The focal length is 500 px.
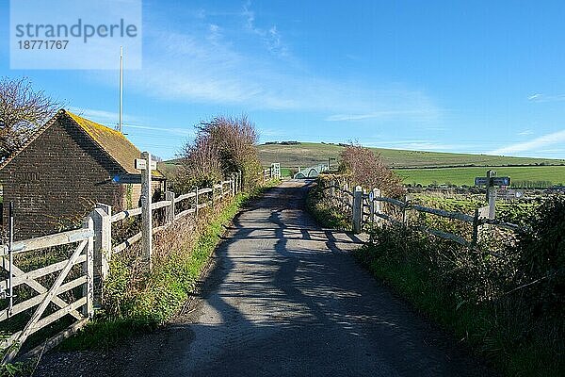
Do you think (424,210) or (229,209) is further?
(229,209)

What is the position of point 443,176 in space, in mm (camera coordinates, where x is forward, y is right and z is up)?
(50906, 16420, 1204)

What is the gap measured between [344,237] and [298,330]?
8.81 meters

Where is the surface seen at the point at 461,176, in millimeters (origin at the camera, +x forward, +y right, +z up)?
(50594, 18233, 1196)

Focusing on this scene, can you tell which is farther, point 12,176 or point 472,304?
point 12,176

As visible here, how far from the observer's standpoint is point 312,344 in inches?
230

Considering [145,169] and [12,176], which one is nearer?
[145,169]

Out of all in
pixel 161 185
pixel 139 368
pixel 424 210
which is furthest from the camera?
pixel 161 185

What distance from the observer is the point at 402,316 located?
7.08 meters

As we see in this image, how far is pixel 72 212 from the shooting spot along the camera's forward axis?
20.2 m

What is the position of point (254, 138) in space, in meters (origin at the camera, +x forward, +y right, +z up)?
(39.41, -2.20, 3.99)

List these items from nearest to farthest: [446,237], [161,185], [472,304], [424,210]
[472,304]
[446,237]
[424,210]
[161,185]

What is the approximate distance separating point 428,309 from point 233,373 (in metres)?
3.28

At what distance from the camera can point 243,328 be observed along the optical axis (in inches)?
255

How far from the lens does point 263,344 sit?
19.3 ft

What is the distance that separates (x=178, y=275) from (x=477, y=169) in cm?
5755

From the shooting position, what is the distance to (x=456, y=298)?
6.76 m

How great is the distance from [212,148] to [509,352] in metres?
27.5

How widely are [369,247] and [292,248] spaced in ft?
7.30

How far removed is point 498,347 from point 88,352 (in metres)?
4.56

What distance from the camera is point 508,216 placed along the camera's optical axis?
7.11 metres

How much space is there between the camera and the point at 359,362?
5.33 m

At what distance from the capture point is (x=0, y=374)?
4.22 m
